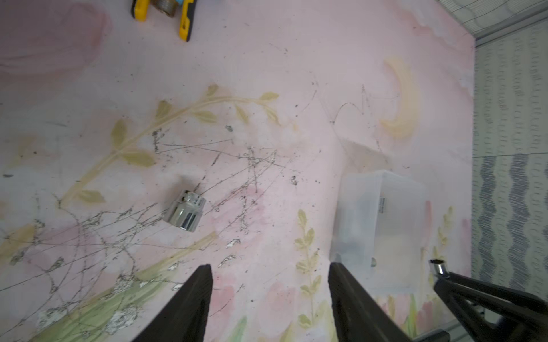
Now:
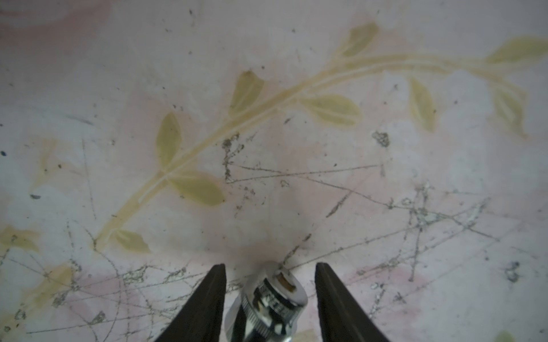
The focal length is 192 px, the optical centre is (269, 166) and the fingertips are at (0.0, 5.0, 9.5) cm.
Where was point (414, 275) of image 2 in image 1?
[257, 189]
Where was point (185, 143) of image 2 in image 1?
[129, 134]
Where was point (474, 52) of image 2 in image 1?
[254, 96]
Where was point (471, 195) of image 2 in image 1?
[269, 149]
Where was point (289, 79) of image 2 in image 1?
[184, 104]
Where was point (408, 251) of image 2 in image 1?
[251, 177]
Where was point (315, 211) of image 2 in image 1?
[205, 163]
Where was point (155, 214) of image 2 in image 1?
[109, 176]
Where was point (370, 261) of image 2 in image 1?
[236, 185]
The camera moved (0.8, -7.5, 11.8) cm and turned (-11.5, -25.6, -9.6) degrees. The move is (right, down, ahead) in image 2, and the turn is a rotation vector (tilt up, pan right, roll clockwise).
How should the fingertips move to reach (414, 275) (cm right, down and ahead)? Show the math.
Match in image 1: (257, 189)
Lens distortion: small
Without the rotation = (257, 189) rotated by (11.5, 25.6, 9.6) degrees = (346, 155)
Disparity in y = 155 - 275 = -120 px
Pixels from centre = 155 - 166 = -11 px
Depth = (focal length · move down - pixels from centre · move ahead) / disparity = (192 · (-7.5) - (-11) · 11.8) / (-120) = (-1440 - (-129.8)) / (-120) = -1310.2 / (-120) = 10.9 cm
Right of the camera ≈ 8.2 cm
Down from the camera ≈ 5.8 cm
From the fingertips = (right, down, depth) - fingertips = (8.2, 5.8, 10.9) - (0.0, 5.0, 9.5) = (8.2, 0.8, 1.4) cm
Would closing now pinch that exact spot? no
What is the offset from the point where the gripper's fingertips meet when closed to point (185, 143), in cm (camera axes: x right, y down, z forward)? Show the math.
Match in image 1: (129, 134)
Lens distortion: small
Without the rotation = (129, 134) rotated by (11.5, 25.6, 9.6) degrees = (238, 88)
Disparity in y = 88 - 143 = -55 px
Pixels from centre = 88 - 166 = -78 px
Depth = (focal length · move down - pixels from centre · move ahead) / disparity = (192 · (-7.5) - (-78) · 11.8) / (-55) = (-1440 - (-920.4)) / (-55) = -519.6 / (-55) = 9.4 cm
Right of the camera = (x - centre x) · depth / focal length = (185 - 269) · 9.4 / 192 = -4.1 cm
Down from the camera = (y - centre y) · depth / focal length = (143 - 166) · 9.4 / 192 = -1.1 cm
From the fingertips = (right, down, depth) - fingertips = (-4.1, -1.1, 9.4) - (0.0, 5.0, 9.5) = (-4.1, -6.1, -0.1) cm
Would closing now pinch that exact spot? no
